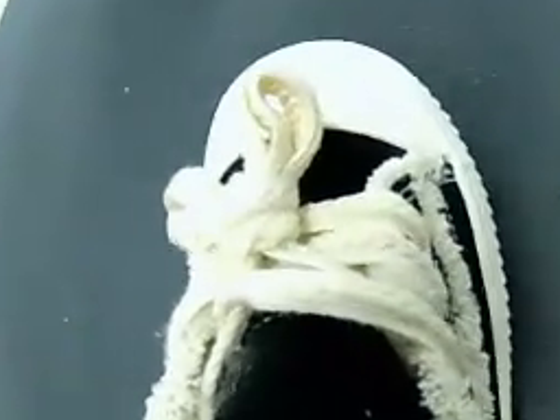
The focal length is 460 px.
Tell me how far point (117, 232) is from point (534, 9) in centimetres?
21.9

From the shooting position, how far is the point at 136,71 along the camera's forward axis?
23.8cm

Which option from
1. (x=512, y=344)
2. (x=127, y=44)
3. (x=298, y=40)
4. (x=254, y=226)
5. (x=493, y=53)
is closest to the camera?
(x=254, y=226)

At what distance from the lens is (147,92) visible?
0.23 m

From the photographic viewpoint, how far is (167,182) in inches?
8.44

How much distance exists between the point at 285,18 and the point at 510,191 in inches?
5.32

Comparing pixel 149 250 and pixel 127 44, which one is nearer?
pixel 149 250

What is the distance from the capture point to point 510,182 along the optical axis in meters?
0.16

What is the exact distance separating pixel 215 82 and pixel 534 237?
161 mm

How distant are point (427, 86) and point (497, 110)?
0.03 metres

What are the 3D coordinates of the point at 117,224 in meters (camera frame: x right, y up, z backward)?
(-0.083, -0.003, -0.220)

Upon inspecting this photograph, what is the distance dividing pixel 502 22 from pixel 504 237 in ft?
0.33

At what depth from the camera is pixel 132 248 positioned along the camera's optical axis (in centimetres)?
21.4

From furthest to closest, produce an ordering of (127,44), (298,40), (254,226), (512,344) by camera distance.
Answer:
(127,44) > (298,40) > (512,344) > (254,226)

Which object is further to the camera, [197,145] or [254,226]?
[197,145]

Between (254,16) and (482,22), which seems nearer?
(482,22)

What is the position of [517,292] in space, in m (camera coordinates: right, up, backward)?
(0.089, -0.030, -0.155)

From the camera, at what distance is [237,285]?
0.10m

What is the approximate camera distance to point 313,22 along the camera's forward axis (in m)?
0.21

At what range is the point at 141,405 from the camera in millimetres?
199

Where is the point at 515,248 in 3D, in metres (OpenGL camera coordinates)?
(0.089, -0.013, -0.158)

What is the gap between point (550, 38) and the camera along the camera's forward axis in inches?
6.81

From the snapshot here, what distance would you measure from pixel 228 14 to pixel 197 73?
35mm
